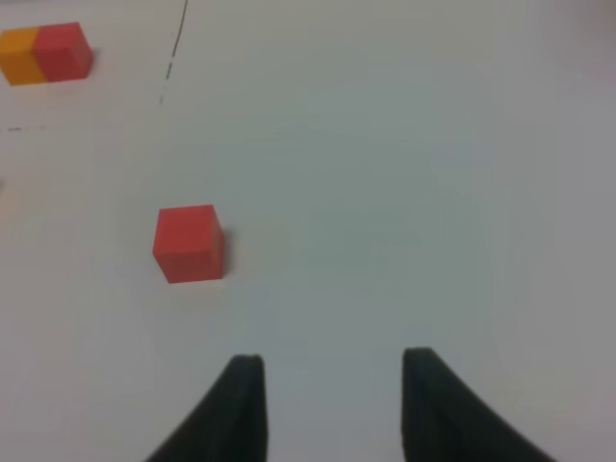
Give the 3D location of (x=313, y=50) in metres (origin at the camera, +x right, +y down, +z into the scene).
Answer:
(0.007, -0.179, 0.567)

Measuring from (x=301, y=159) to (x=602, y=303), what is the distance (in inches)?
9.50

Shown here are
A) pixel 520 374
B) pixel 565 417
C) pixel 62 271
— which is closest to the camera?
pixel 565 417

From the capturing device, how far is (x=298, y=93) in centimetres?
52.7

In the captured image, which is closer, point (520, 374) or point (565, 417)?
point (565, 417)

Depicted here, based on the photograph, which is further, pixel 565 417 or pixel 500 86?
pixel 500 86

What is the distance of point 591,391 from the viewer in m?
0.096

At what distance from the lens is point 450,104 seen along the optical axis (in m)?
0.502

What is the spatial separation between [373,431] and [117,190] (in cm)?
27.7

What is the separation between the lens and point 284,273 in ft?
1.327

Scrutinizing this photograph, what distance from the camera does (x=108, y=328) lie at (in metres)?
0.389

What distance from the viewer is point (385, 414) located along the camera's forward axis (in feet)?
1.104

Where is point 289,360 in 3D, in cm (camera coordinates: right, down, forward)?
(-1.0, 7.9, 36.3)

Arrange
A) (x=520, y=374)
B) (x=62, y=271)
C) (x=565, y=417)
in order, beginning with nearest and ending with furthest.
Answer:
(x=565, y=417) < (x=520, y=374) < (x=62, y=271)

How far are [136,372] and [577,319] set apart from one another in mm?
278

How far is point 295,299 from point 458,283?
11.0 cm

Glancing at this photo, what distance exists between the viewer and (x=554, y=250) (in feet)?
1.310

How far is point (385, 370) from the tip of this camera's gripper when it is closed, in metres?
0.243

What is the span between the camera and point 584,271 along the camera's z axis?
15.24 inches

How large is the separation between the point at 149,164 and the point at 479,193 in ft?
0.874

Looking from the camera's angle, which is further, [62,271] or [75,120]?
[75,120]

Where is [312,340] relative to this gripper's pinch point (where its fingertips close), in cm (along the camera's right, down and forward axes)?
(-0.1, 3.7, 25.1)

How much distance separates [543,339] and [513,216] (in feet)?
0.324

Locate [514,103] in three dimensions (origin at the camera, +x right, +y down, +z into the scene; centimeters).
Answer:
(17.7, -11.1, 49.6)

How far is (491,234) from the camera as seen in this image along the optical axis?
412 millimetres

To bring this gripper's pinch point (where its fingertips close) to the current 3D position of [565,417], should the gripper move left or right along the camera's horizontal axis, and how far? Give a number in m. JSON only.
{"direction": "right", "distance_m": 0.042}

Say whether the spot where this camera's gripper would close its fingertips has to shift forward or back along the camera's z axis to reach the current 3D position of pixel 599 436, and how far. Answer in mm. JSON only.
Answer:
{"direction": "back", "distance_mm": 25}
